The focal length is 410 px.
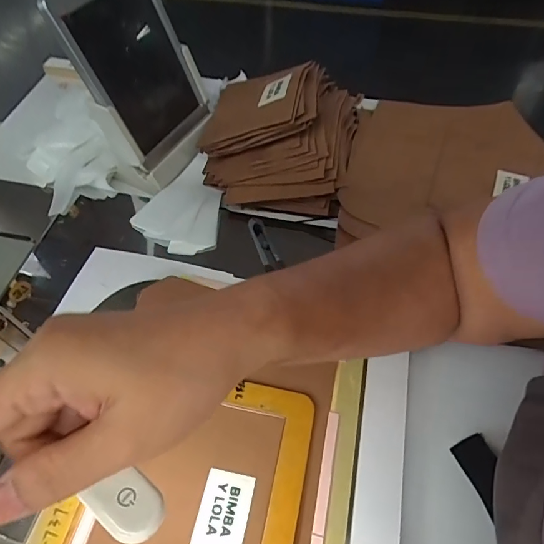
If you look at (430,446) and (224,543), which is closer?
(224,543)

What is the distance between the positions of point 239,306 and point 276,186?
1.135ft

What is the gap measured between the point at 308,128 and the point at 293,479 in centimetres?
38.9

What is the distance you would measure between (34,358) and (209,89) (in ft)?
1.939

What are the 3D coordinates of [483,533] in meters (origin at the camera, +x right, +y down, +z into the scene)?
(0.184, 0.227, 0.359)

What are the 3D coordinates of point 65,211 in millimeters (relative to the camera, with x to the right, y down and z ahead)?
(-269, -78, 538)

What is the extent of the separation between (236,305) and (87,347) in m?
0.069

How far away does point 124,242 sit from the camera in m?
0.511

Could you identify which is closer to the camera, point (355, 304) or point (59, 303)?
point (355, 304)

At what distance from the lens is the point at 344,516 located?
0.359 metres

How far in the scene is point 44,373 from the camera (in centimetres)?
15.8

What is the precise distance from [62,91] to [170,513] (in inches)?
25.99

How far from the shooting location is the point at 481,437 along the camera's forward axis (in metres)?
0.399

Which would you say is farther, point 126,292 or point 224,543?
point 126,292

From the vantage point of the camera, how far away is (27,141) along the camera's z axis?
0.635 meters

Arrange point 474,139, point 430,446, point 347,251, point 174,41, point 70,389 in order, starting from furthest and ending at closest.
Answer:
point 474,139 → point 174,41 → point 430,446 → point 347,251 → point 70,389

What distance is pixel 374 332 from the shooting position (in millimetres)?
258

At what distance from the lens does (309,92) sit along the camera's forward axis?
1.745 feet

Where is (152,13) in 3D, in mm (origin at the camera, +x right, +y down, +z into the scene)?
(-146, -315, 504)

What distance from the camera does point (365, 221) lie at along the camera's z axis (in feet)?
1.709

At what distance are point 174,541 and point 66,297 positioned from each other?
28.4 cm

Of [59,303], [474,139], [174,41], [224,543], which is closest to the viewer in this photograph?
[224,543]

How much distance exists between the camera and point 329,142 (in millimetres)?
509
